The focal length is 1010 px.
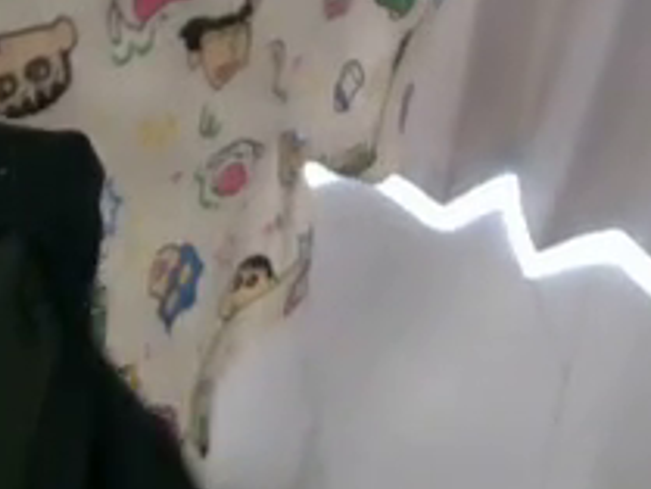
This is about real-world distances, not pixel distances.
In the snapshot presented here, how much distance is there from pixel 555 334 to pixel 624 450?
0.161 m

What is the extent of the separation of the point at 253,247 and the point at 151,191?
0.362ft

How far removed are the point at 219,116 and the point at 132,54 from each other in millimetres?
75

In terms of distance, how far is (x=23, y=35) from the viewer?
37.8 cm

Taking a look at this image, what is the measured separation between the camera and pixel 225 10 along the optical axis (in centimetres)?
45.4

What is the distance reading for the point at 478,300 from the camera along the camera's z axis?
126.2cm

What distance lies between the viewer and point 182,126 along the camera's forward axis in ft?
1.543

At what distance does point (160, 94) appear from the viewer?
0.448 m

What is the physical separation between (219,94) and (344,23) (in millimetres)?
97

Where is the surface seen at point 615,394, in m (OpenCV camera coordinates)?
(0.354, 0.182, 1.207)

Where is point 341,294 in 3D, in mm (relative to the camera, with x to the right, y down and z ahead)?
(21, 62, 1267)

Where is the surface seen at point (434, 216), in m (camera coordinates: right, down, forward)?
(0.144, -0.037, 1.311)

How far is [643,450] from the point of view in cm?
117.7

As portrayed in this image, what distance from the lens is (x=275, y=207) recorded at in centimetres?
57.8

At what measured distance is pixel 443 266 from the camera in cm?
128.2

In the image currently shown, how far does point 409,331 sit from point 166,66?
843mm

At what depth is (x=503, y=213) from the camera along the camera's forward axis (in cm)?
130.7

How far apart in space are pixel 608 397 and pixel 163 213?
85.6cm
